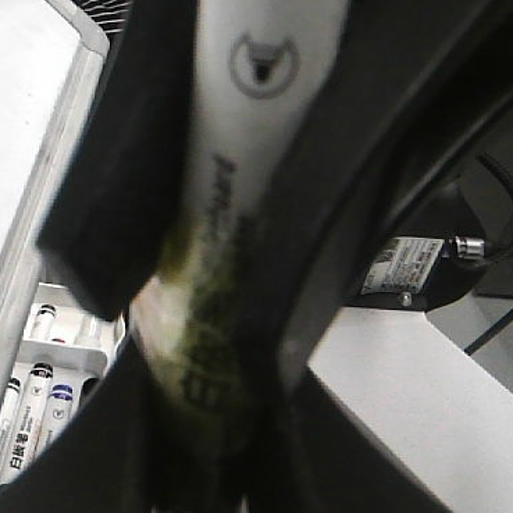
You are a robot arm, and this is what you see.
Aligning the TCP with the marker pen at pixel column 28, row 421 requires a shift to the left.
The along-axis distance from the fingertips to the marker pen at pixel column 28, row 421 works out to 23 cm.
